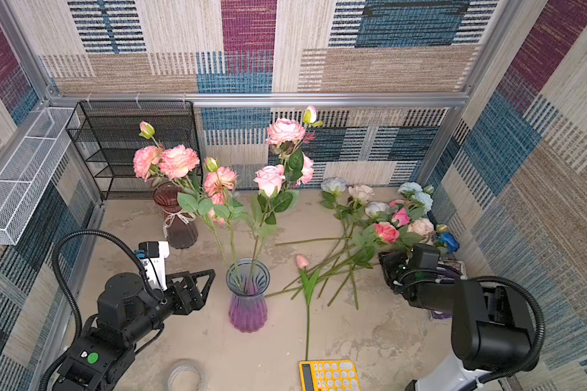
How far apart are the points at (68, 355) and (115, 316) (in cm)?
8.9
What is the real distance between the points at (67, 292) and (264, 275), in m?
0.402
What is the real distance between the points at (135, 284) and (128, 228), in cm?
67.4
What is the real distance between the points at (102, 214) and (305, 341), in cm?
81.4
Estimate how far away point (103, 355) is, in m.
0.482
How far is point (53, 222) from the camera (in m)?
0.986
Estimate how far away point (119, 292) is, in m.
0.492
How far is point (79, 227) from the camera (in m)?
1.138
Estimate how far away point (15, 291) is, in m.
0.808
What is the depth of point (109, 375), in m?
0.476
